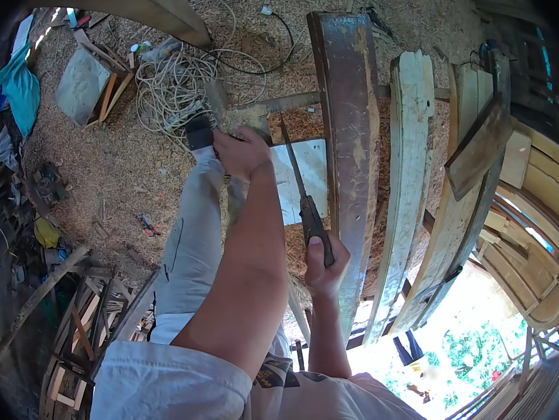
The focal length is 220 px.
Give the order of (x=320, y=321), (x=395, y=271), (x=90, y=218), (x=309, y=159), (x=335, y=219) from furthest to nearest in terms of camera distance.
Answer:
(x=90, y=218) > (x=395, y=271) > (x=335, y=219) > (x=309, y=159) > (x=320, y=321)

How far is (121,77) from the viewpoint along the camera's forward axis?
0.60m

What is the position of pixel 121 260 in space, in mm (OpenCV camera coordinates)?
(-1271, 391, 1343)

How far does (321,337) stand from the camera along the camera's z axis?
335mm

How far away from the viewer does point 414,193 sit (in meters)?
0.56

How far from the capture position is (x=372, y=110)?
0.40 m

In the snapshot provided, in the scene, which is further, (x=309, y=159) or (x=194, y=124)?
(x=194, y=124)

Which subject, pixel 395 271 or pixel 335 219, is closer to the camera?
pixel 335 219

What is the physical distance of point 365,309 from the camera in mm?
2142

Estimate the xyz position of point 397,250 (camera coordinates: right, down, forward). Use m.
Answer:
(0.433, 0.144, 0.694)

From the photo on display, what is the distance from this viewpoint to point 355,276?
0.72 metres

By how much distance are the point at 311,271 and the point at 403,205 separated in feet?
1.46

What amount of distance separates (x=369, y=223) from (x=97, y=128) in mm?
1347

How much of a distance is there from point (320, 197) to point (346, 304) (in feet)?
1.79

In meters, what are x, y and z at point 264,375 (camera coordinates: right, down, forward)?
(-0.019, 0.202, 0.205)

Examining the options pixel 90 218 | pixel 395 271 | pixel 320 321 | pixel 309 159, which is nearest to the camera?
pixel 320 321

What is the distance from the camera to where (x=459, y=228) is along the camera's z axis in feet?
2.32

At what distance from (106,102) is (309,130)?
0.96 meters

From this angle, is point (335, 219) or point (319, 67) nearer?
point (319, 67)

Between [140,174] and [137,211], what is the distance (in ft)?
0.89

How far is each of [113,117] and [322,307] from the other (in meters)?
1.20

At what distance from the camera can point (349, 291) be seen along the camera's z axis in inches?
30.47

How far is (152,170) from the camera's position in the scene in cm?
100.2
